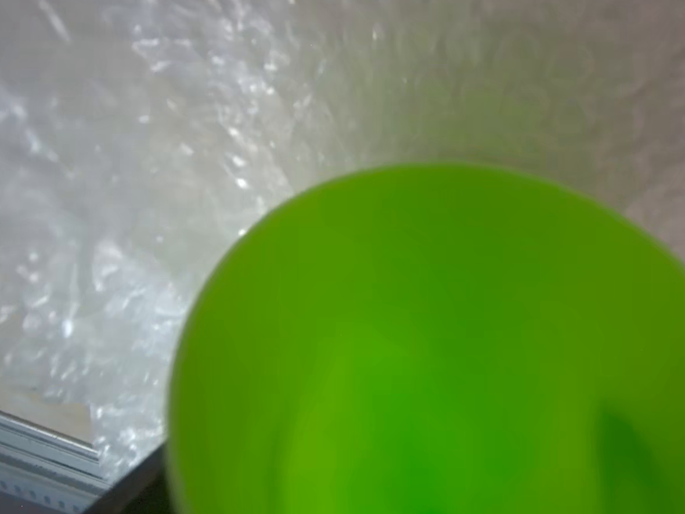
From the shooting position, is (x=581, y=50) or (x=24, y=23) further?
(x=24, y=23)

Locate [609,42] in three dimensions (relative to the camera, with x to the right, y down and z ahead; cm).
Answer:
(5.9, -4.4, 7.3)

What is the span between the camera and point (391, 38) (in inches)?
3.40

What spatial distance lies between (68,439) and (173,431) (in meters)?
0.27

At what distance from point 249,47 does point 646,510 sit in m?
0.13

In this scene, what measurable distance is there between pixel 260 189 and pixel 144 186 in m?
0.04

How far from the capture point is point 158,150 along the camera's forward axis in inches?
4.75

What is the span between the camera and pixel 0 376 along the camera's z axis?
262 mm

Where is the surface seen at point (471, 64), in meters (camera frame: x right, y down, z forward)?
(0.030, -0.042, 0.084)

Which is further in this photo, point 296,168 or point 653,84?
point 296,168

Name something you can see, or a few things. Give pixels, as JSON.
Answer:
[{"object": "bright green plastic stemmed goblet", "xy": [473, 368]}]

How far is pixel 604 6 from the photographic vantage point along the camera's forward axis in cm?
7.0

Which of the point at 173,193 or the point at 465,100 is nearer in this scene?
the point at 465,100

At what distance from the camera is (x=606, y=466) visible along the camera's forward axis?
0.08 m

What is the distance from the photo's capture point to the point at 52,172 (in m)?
0.14

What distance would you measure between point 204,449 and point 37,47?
104mm

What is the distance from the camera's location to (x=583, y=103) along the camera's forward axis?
0.267ft

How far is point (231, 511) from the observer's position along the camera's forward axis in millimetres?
77
